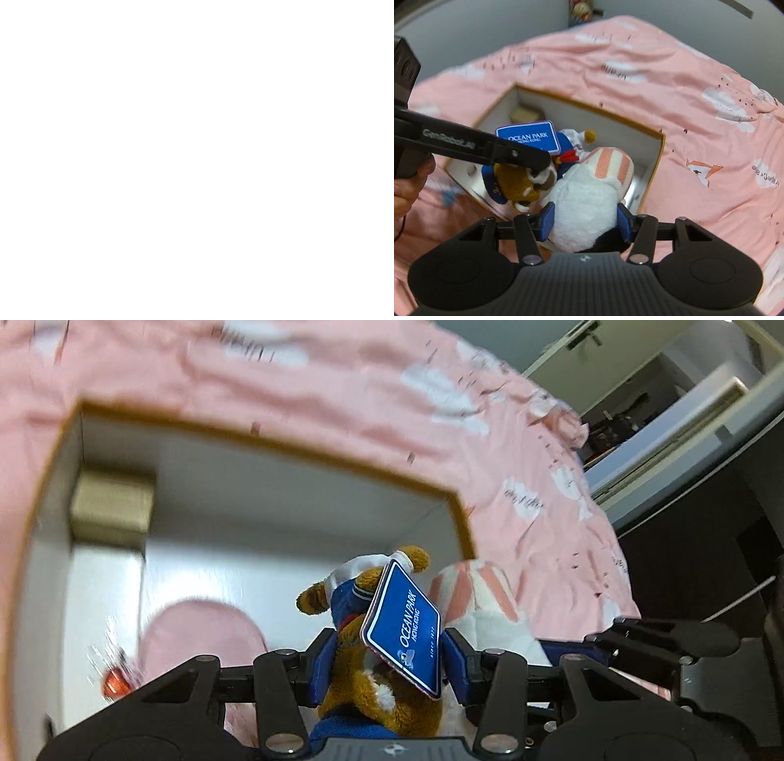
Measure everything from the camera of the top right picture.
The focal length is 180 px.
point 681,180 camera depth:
311 mm
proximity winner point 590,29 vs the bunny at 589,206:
The bunny at 589,206
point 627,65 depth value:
507 mm
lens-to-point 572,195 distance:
141 mm
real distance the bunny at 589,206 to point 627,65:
526 mm
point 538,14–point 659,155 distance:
1917 mm
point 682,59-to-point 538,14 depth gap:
839 mm
